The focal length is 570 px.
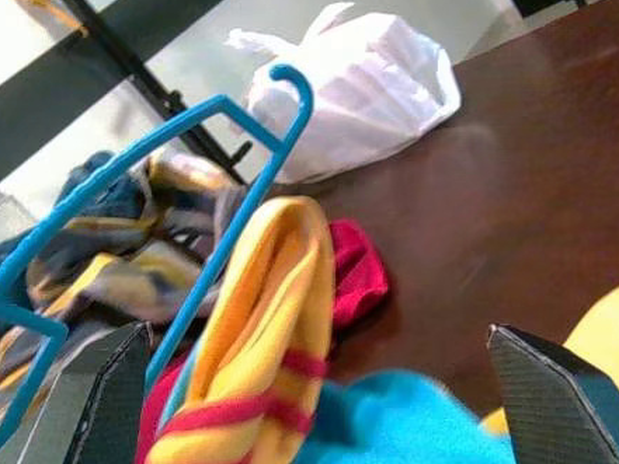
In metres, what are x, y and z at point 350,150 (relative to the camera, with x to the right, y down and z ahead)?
(0.043, -0.085, 0.602)

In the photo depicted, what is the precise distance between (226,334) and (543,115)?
29.9 centimetres

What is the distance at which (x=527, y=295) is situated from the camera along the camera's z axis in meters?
0.281

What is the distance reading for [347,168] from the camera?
630 mm

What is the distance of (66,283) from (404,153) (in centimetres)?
33.7

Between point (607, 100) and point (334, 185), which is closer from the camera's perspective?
point (607, 100)

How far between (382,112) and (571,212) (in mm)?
281

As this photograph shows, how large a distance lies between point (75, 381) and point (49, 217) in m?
0.130

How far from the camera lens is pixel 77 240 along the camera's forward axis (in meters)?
0.481

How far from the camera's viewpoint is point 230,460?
0.750 ft

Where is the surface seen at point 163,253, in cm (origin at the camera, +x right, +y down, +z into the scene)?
(-13.7, 2.0, 52.4)

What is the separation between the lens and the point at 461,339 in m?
0.286

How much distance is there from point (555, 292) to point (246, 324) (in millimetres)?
145

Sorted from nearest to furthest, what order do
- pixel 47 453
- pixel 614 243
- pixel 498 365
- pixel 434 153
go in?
pixel 47 453
pixel 498 365
pixel 614 243
pixel 434 153

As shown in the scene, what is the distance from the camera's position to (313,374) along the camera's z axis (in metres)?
0.260

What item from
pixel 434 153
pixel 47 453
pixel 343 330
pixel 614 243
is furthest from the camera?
pixel 434 153

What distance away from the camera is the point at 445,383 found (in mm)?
268

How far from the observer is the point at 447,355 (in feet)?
0.929

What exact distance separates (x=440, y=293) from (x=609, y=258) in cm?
9.4

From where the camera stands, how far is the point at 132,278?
412 millimetres

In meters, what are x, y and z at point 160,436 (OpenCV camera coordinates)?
(-0.063, 0.087, 0.232)

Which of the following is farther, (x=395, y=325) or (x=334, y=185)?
(x=334, y=185)

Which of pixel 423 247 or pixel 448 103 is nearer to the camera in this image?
pixel 423 247
